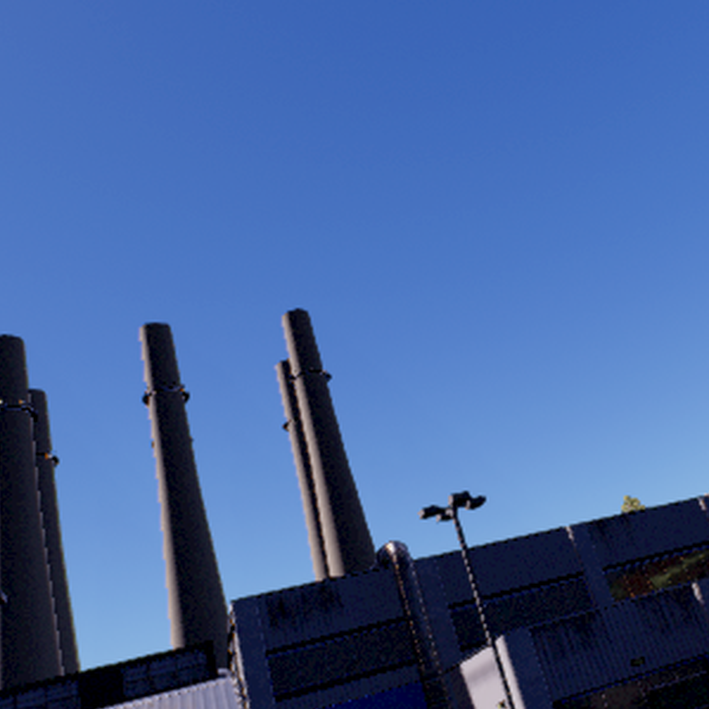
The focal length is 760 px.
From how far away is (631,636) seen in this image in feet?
82.3

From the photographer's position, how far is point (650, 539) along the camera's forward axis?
1411 inches

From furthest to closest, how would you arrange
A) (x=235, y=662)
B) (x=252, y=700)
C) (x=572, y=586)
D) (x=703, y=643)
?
(x=235, y=662) > (x=572, y=586) > (x=252, y=700) > (x=703, y=643)

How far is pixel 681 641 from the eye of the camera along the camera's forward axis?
25.2 meters

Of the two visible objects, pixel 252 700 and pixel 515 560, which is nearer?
pixel 252 700

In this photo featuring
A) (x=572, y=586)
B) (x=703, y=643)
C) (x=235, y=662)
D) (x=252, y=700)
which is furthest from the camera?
(x=235, y=662)

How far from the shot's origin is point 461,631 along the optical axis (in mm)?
32439

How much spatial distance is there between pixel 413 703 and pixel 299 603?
6351mm

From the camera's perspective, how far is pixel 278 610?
1257 inches

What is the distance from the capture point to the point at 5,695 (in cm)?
3834

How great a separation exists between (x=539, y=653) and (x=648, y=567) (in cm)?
1359

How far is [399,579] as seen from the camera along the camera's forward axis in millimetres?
32138

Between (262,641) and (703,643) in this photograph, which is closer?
(703,643)

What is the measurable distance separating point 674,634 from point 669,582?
34.3 feet

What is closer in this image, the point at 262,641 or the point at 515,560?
the point at 262,641

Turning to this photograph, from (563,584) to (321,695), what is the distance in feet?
40.0

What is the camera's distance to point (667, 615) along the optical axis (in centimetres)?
2567

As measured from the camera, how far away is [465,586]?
3342cm

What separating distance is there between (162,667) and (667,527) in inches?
1064

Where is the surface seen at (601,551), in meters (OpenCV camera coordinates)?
(12.20, 9.93, 35.17)

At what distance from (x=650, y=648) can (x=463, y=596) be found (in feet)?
32.5

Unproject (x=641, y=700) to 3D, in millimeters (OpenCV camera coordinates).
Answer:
(9919, 12120, 24072)

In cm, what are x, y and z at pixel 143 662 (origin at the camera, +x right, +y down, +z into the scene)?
(-1052, 1619, 3976)
